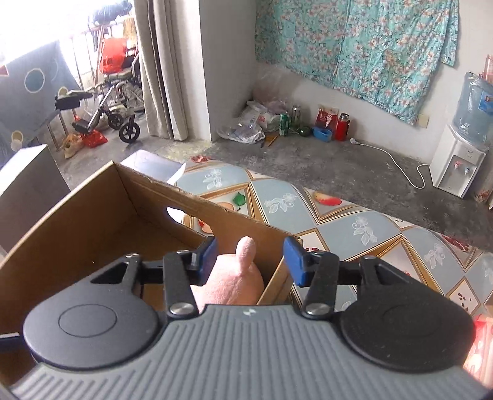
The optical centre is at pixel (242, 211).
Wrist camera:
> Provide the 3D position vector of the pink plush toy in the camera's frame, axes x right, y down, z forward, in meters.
(-0.013, 0.083, 0.191)
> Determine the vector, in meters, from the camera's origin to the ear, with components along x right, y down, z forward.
(-0.004, 0.053, 0.193)
